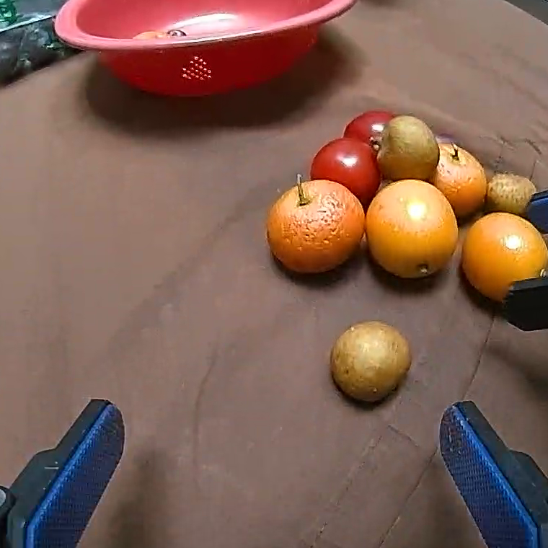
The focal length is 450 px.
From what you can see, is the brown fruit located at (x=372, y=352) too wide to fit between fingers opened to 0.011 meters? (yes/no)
yes
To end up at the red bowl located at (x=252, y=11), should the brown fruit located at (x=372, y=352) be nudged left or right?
left
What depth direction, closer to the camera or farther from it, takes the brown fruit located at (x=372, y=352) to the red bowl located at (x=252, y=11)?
farther
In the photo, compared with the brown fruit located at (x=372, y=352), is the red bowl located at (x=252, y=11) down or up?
up
